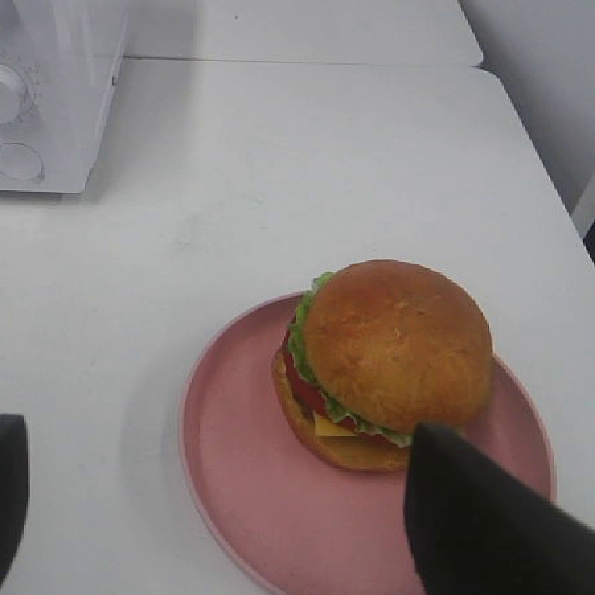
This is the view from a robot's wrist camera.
- the burger at pixel (389, 362) left or right of hand: right
- remaining stroke from the gripper tips to the burger at pixel (389, 362): 18cm
